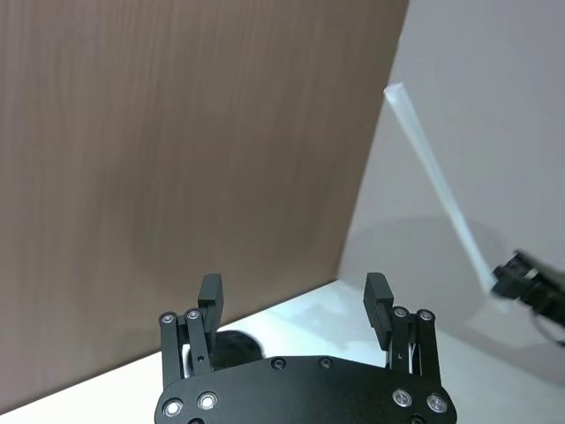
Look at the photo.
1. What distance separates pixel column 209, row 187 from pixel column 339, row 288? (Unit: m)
Roughly 0.515 m.
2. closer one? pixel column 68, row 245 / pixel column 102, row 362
Pixel column 68, row 245.
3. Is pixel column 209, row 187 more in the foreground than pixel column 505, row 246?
Yes.
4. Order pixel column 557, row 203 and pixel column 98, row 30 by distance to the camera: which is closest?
Pixel column 98, row 30.
